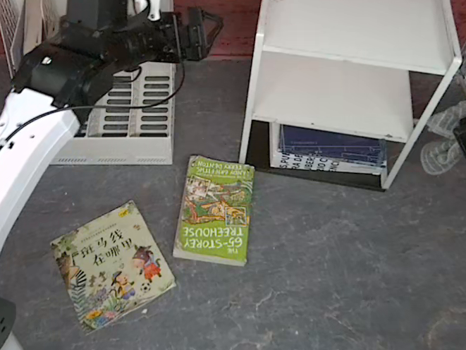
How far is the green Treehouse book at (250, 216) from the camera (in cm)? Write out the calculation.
Edge pixels: (247, 265), (254, 167)
True span ≈ 19.2 cm
Apparent span = √((254 − 247)² + (265 − 167)²) = 98 px
Focal length ≈ 510 px
Distance from the camera = focal length × true span ÷ apparent span = 510 × 19.2 ÷ 98 = 99.9 cm
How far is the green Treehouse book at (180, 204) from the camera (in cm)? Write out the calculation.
Edge pixels: (171, 255), (190, 154)
True span ≈ 19.9 cm
Apparent span = √((190 − 171)² + (255 − 154)²) = 103 px
Distance from the camera = focal length × true span ÷ apparent span = 510 × 19.9 ÷ 103 = 98.5 cm
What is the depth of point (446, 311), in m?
0.864
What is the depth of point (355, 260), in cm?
92.2
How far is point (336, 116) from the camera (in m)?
0.909
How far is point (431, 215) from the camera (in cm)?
99.5
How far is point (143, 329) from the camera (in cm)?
84.1
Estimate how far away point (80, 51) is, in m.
0.544
